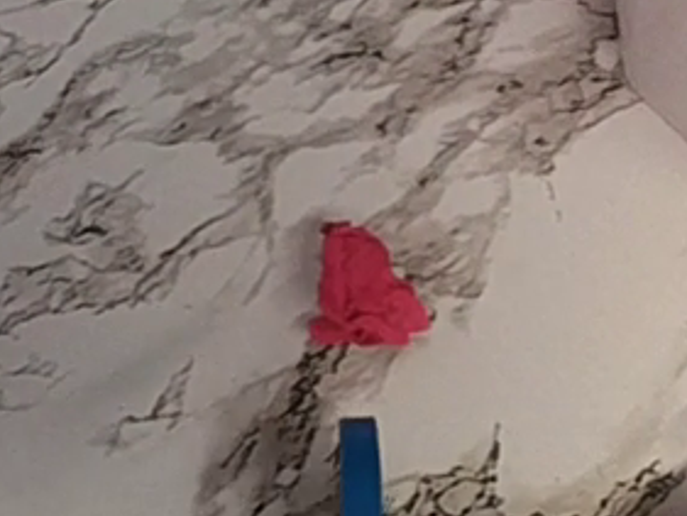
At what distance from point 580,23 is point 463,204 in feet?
0.260

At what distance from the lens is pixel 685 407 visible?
22.7 centimetres

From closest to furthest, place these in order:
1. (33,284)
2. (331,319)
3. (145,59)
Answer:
(331,319), (33,284), (145,59)

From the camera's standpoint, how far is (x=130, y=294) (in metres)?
0.243

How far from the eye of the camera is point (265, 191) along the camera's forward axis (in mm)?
251

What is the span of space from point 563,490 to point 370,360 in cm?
6.7

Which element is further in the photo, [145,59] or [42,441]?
[145,59]

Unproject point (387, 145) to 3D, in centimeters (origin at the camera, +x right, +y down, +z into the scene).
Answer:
(1.4, -3.5, 25.4)

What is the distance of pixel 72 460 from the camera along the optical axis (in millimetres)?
229

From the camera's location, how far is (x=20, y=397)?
0.771 ft

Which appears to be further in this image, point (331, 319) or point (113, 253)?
point (113, 253)

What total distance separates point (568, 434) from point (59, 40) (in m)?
0.211

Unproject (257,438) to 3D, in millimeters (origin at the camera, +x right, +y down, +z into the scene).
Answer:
(-24, 51, 230)

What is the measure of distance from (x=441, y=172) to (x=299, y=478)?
10.1cm

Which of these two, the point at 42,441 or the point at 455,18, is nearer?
the point at 42,441

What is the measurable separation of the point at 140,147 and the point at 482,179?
10.8 cm

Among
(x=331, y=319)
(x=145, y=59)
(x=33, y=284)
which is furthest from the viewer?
(x=145, y=59)

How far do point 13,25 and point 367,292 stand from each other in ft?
0.536

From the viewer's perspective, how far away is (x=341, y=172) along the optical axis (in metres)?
0.252

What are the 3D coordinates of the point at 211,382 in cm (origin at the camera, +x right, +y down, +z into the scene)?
(-3.8, 3.6, 23.5)

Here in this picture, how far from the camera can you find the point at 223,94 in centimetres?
26.1

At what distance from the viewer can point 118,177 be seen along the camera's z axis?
0.834 ft

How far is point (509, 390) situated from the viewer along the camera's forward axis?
0.231 m
